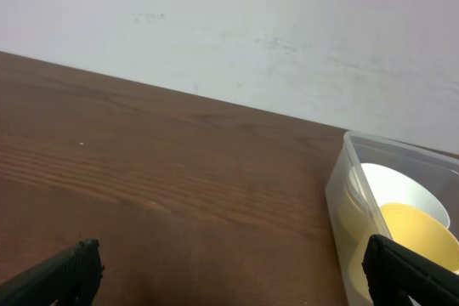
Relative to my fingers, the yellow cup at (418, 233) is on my right.
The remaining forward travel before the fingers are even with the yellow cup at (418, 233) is 0.135 m.
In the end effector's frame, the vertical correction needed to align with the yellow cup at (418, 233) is 0.115 m down.
